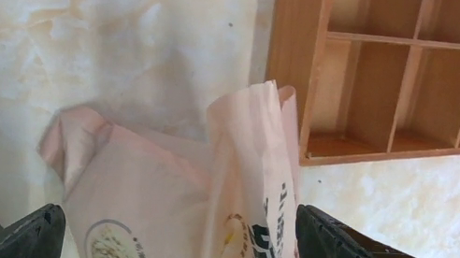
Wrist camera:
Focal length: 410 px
jaw tips to the bag at [179, 206] forward along the gripper's pointing direction (centimetres):
3
